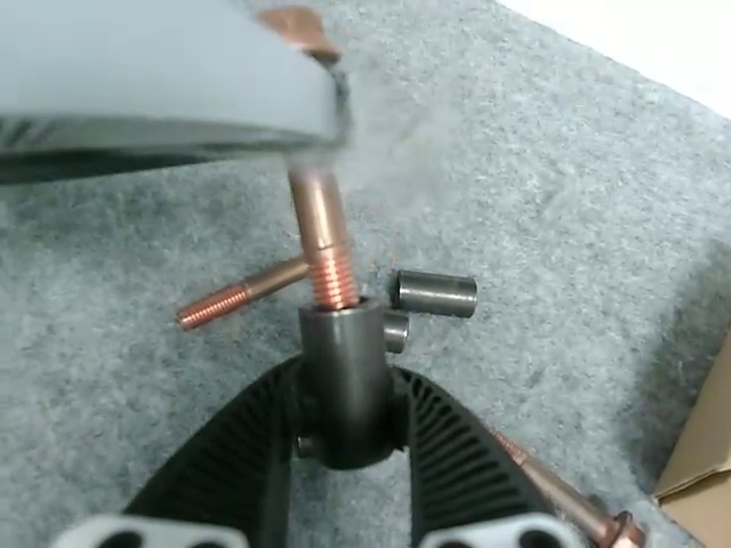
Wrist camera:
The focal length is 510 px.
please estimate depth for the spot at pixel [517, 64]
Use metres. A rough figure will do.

The spot at pixel [517, 64] sits about 0.37 m away.

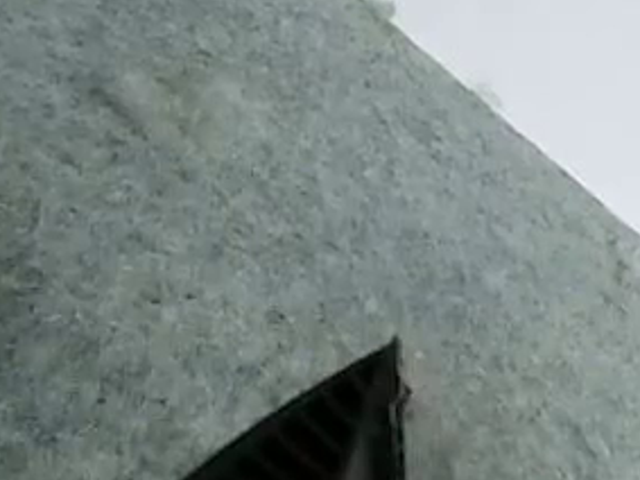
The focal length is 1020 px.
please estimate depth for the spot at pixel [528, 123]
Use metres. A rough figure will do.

The spot at pixel [528, 123] sits about 0.46 m away.

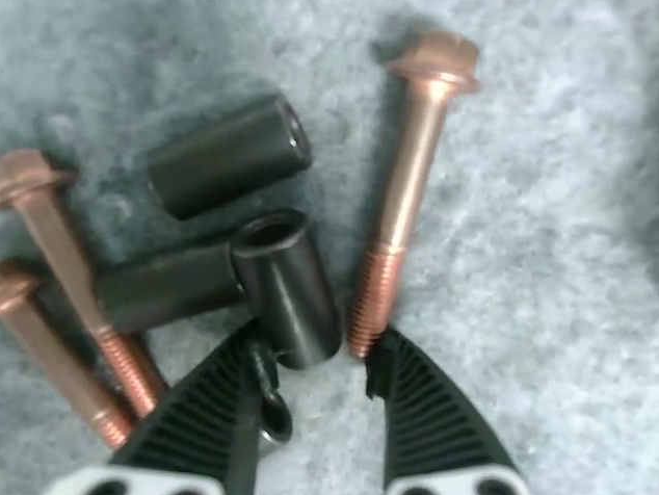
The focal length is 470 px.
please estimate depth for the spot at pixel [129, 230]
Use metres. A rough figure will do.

The spot at pixel [129, 230] sits about 0.11 m away.

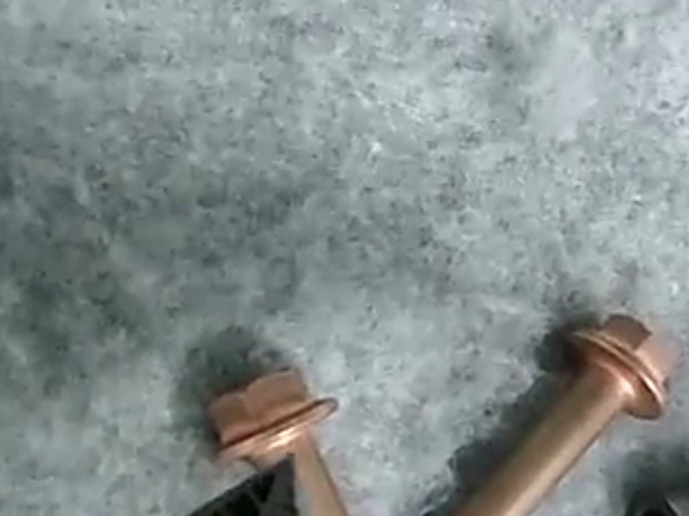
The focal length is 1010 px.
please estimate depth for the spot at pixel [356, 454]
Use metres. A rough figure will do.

The spot at pixel [356, 454] sits about 0.16 m away.

